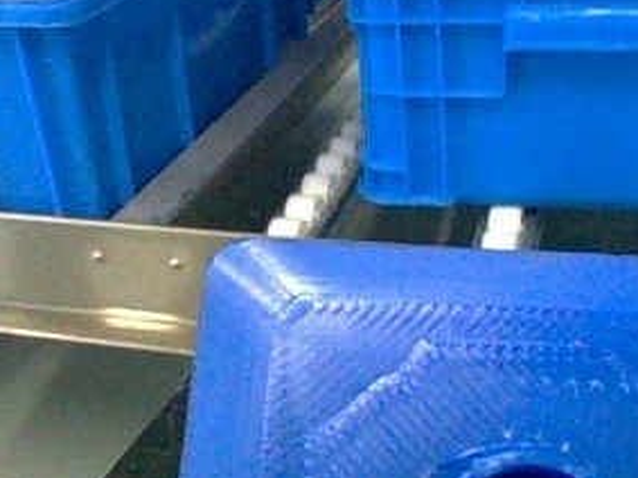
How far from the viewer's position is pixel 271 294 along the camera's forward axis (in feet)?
0.221

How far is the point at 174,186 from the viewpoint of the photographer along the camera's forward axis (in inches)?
26.39

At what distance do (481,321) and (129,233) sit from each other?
565mm

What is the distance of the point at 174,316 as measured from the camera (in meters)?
0.643

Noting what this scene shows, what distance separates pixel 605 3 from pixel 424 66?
11.9 centimetres

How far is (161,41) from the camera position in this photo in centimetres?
67.5

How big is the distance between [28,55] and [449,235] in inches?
12.02

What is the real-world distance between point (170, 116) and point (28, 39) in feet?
0.501

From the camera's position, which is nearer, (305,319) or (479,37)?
(305,319)

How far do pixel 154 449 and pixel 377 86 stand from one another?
0.536 meters

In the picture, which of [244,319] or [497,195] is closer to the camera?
[244,319]

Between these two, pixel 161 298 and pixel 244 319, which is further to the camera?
pixel 161 298

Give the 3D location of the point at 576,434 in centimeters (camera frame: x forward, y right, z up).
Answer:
(6.3, 1.8, -1.4)

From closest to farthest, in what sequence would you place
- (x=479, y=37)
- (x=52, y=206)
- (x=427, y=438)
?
1. (x=427, y=438)
2. (x=479, y=37)
3. (x=52, y=206)

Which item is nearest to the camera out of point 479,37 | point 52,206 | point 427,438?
point 427,438

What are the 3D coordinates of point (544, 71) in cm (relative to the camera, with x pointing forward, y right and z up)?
(55.4, 14.1, 10.5)

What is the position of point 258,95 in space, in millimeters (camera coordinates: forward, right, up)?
(821, -55, 131)

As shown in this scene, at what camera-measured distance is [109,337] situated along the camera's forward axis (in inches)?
26.32

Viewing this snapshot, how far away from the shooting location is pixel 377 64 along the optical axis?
585mm

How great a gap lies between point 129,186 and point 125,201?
0.039ft

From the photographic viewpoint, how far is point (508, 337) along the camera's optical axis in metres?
0.066

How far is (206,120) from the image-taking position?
766 mm

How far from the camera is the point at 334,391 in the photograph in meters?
0.065
